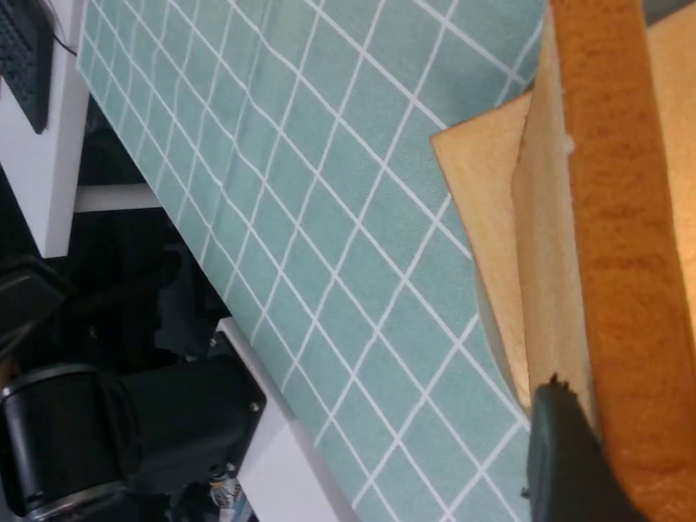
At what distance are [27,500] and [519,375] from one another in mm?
271

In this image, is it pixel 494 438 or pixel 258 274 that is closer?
pixel 494 438

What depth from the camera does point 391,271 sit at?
0.37 m

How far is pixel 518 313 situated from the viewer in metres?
0.25

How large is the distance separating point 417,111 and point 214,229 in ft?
0.83

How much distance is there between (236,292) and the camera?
0.52 metres

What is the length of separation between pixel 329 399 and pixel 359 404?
0.105 ft

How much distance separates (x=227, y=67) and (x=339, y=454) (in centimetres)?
29.3

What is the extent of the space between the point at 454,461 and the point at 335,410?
0.349ft

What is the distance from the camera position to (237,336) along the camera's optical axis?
1.702 ft

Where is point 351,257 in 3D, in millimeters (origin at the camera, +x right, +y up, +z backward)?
(2, 2, -398)

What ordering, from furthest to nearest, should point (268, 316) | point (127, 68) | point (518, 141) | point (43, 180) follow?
point (43, 180), point (127, 68), point (268, 316), point (518, 141)

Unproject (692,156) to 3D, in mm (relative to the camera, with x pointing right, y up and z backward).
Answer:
(101, 30, -190)

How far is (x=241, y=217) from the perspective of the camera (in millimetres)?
506

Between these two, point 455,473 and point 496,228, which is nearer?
point 496,228

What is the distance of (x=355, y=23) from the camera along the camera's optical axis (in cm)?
37.6

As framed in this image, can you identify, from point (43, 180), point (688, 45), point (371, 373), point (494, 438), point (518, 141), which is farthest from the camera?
point (43, 180)

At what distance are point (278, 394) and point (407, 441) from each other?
0.462 ft

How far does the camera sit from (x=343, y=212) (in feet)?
1.32

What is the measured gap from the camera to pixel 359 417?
407 mm

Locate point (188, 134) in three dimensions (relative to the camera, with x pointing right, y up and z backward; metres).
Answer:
(-0.134, 0.107, -0.564)

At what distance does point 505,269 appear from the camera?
251mm
